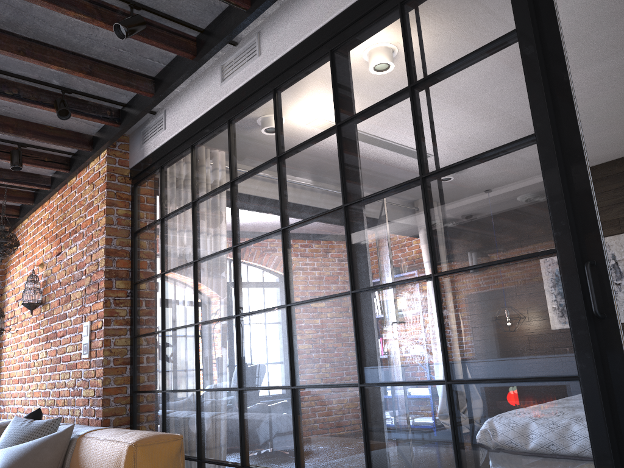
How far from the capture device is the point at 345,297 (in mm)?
2287

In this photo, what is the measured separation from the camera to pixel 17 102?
10.9ft

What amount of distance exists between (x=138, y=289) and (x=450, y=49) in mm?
2742

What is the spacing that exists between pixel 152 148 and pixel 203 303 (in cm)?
132

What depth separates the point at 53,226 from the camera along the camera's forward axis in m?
4.80

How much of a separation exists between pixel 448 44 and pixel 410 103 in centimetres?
25

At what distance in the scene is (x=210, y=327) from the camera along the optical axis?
10.0 ft

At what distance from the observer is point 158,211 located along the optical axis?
371 cm

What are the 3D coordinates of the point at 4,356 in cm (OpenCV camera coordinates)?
(-320, 124, 563)

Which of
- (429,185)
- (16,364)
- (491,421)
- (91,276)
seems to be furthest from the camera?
(16,364)

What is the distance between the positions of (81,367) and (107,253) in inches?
34.6

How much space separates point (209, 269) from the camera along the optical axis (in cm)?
313

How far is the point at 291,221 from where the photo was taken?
2.61 m

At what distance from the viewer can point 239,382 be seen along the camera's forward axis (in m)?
2.78

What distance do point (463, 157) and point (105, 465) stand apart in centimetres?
213

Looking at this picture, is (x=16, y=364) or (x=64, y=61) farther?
(x=16, y=364)

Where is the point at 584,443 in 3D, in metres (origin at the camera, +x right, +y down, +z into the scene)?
(0.77, 0.58, 1.52)

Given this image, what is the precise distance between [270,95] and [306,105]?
32 cm

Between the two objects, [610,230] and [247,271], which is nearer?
[247,271]

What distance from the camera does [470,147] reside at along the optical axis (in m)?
1.90

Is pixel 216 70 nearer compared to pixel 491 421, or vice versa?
pixel 491 421

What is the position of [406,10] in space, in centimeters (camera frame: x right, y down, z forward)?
(38, -92, 219)

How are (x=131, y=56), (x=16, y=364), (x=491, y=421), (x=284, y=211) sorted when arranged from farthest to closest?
(x=16, y=364), (x=131, y=56), (x=284, y=211), (x=491, y=421)
